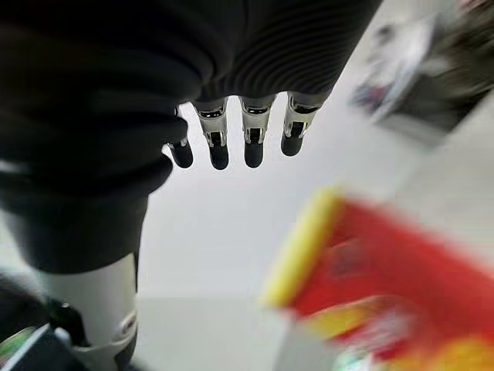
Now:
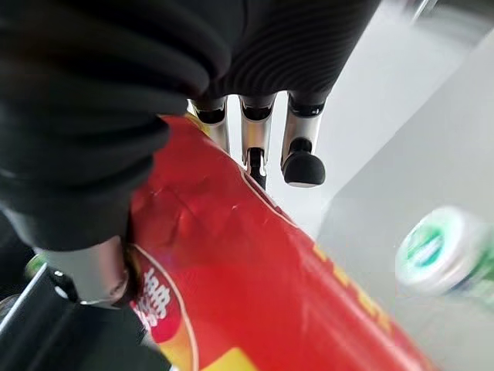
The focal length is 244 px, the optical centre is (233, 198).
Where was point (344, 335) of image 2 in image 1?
out of view
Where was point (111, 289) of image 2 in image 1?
on the gripper
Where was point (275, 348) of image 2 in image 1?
out of view
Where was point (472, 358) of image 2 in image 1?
out of view
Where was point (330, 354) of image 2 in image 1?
out of view
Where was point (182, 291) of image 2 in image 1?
out of view
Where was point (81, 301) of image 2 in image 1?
on the gripper
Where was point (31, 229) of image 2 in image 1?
on the gripper
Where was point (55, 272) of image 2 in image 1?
on the gripper
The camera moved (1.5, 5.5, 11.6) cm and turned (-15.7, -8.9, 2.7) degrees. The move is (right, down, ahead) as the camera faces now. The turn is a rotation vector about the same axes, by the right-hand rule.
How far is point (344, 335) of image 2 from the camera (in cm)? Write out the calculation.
In image 1: out of view, so can't triangulate
Depth by eye ≈ 8.1 cm
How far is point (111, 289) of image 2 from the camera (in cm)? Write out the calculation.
In image 1: it moves with the camera, so can't triangulate
Depth by eye ≈ 8.3 cm
